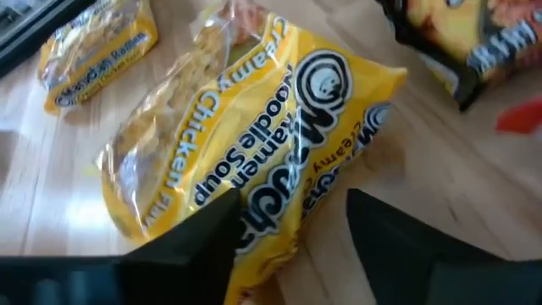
Query: Need depth of pixel (75, 102) from the camera. Give it in centimeters. Round it. Digits only.
Result: 26
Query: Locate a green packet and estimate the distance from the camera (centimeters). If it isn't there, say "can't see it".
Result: can't see it
